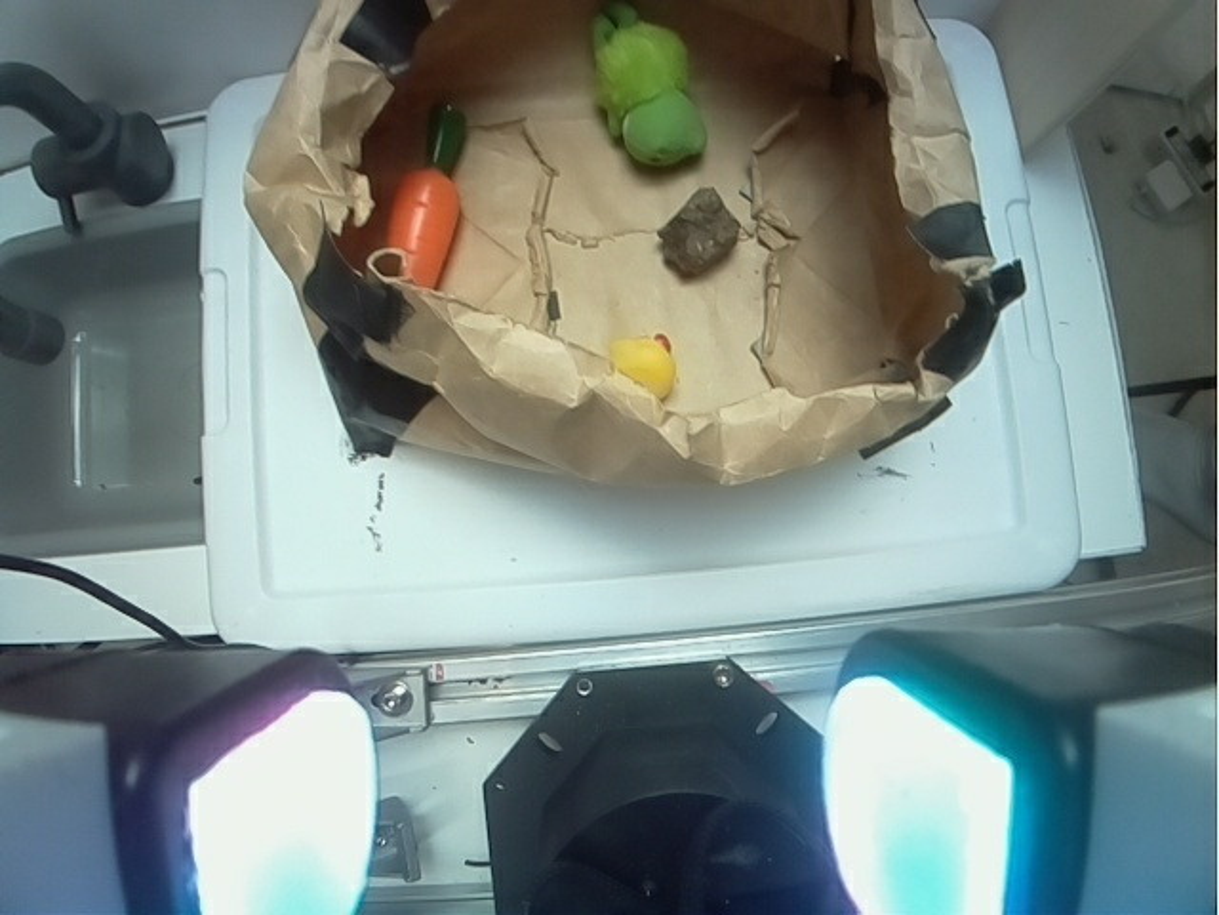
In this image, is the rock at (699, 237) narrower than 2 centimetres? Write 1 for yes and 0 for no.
0

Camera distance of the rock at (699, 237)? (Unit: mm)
289 millimetres from the camera.

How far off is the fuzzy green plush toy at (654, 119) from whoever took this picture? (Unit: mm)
Somewhere near 277 millimetres.

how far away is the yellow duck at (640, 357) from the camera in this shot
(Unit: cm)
Around 27.4 centimetres.

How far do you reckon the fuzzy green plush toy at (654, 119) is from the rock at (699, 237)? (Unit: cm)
Roughly 5.6 centimetres in a straight line.

